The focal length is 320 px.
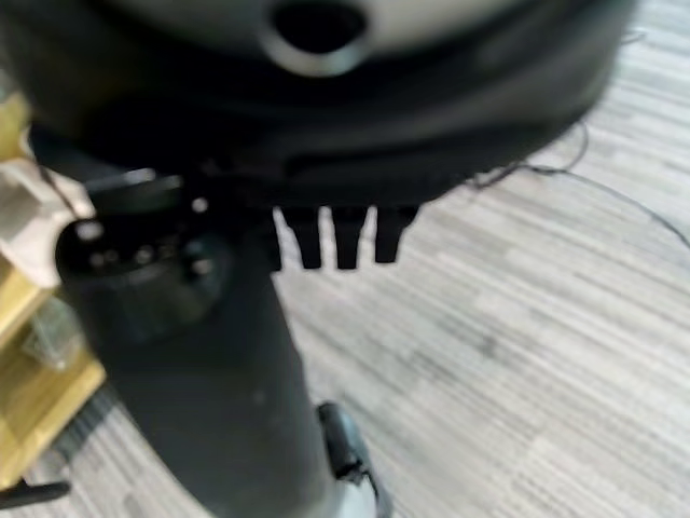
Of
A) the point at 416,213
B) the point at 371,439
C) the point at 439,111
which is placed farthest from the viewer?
the point at 371,439

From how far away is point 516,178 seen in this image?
2.076ft

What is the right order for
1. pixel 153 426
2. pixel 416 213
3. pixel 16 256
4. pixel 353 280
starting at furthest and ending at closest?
pixel 353 280, pixel 16 256, pixel 416 213, pixel 153 426

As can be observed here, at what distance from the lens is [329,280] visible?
624 millimetres

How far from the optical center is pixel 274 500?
102 mm

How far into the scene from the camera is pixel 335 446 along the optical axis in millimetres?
469

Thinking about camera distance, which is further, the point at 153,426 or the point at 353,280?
the point at 353,280

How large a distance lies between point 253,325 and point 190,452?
3.9 cm

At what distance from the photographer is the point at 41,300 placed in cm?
39.8

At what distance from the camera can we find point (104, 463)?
0.576m

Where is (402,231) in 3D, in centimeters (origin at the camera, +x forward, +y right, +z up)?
(11.0, 2.0, 1.3)

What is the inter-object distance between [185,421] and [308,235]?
61 millimetres

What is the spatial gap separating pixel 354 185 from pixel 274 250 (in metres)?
0.033

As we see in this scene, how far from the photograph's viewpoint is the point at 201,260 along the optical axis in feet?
0.211

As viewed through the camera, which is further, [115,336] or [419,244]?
[419,244]

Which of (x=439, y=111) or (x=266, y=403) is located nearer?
(x=439, y=111)

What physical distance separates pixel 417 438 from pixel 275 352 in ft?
1.566

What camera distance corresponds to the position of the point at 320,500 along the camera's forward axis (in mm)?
119

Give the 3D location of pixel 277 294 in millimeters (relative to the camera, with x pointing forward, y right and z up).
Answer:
(83, -17, -6)

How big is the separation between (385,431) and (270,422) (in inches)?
18.32

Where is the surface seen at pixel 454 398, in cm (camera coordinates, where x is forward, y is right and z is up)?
(49.1, 16.8, -19.7)

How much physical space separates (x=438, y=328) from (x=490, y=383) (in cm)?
11.0

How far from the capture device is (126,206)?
61mm
